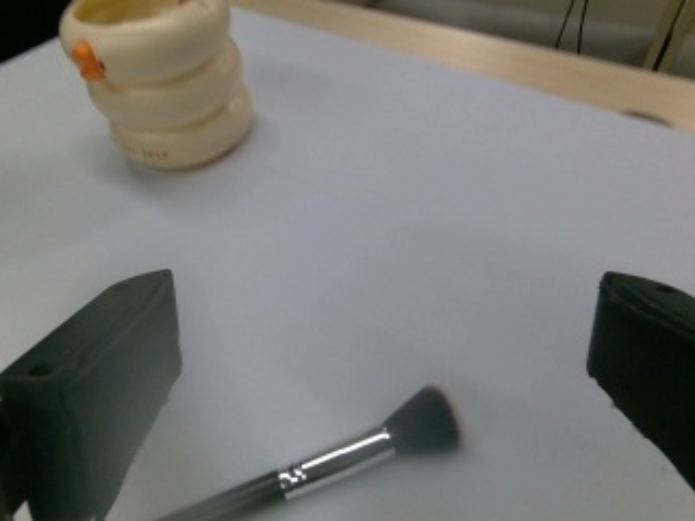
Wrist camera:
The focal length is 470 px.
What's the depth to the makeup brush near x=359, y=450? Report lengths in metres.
0.186

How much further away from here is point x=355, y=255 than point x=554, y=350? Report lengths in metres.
0.047

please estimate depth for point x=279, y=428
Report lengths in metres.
0.203

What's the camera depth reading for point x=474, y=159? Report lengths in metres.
0.304

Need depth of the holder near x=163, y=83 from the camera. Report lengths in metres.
0.275

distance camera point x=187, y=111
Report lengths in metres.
0.290

